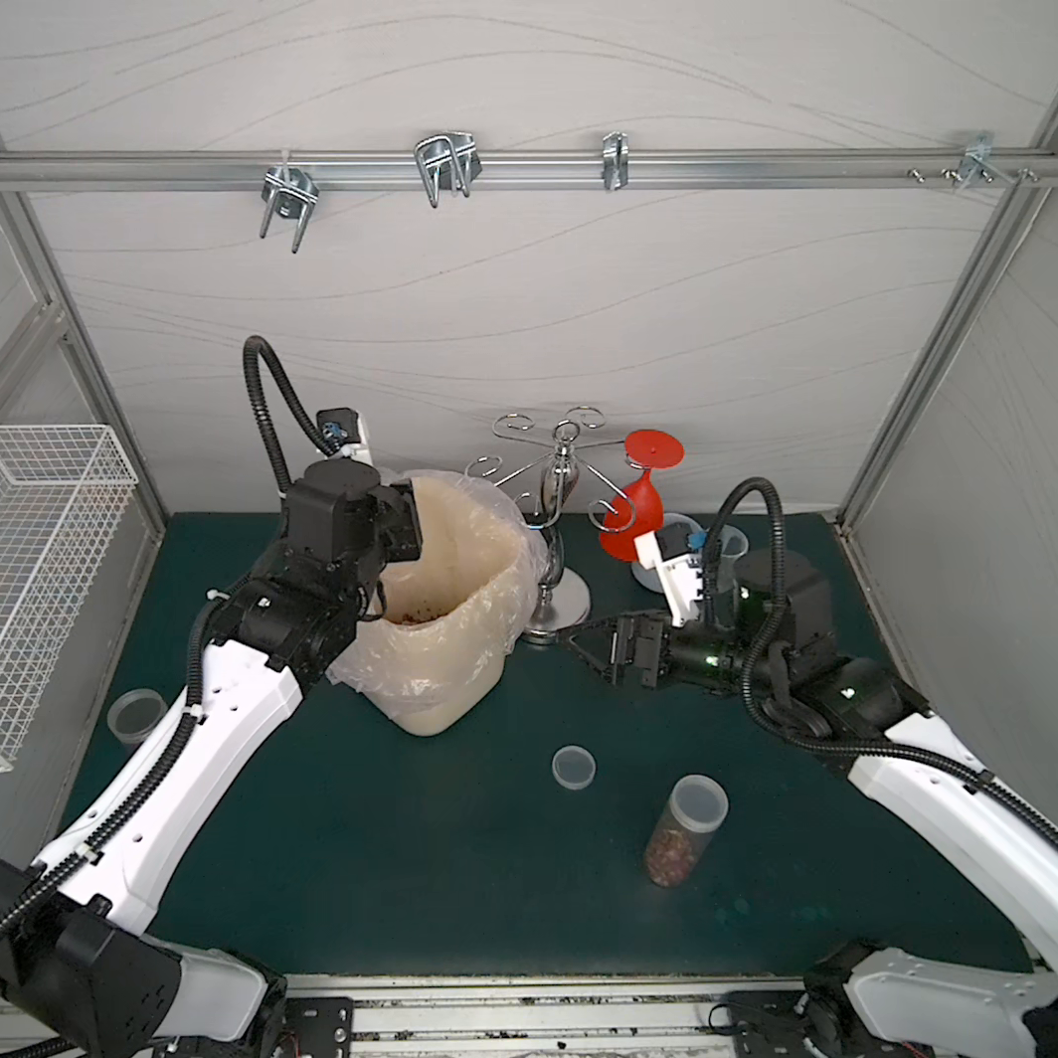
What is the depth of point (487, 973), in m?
0.80
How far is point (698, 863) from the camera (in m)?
0.82
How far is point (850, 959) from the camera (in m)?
0.68
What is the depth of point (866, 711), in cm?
52.5
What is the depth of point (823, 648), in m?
0.57
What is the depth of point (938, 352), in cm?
101.3
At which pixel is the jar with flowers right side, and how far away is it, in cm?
(698, 803), 74.1 cm
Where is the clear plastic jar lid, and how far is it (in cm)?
(573, 768), 94.7 cm
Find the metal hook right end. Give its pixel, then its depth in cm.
(978, 153), 78.0 cm
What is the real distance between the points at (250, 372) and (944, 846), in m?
0.56
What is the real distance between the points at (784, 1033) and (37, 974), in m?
0.70
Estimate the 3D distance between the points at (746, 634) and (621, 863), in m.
0.41
